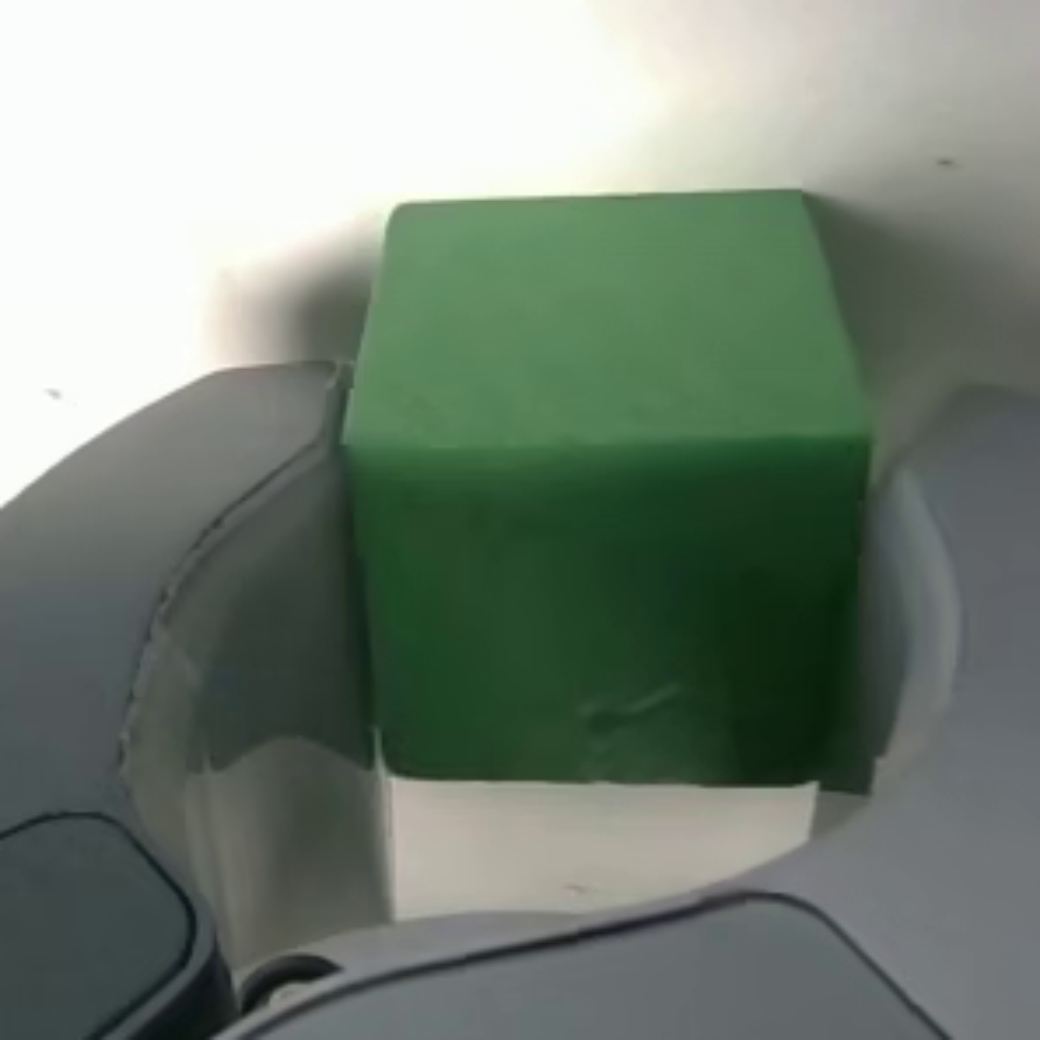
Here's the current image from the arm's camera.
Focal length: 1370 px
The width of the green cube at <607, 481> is 4 centimeters.
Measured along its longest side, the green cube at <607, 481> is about 5 centimeters.
